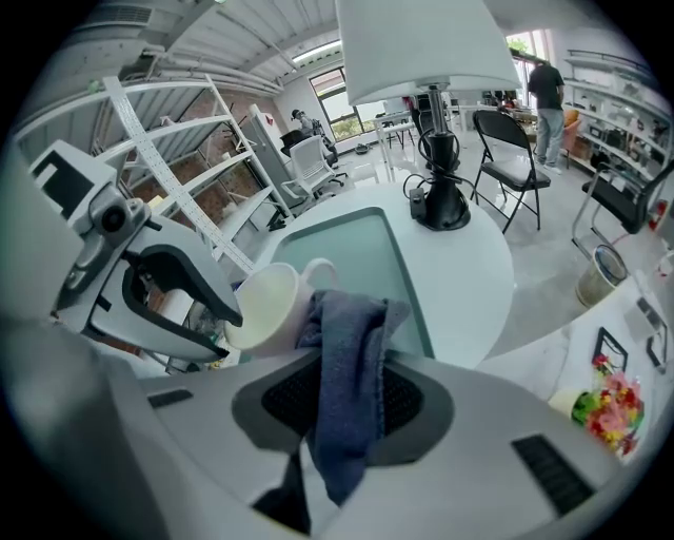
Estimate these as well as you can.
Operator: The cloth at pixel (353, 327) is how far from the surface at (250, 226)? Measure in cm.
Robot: Somewhere around 226.3 cm.
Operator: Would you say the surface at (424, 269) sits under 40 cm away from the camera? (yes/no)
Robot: yes
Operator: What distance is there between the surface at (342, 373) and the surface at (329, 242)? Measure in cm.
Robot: About 25.6 cm.
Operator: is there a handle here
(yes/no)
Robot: yes
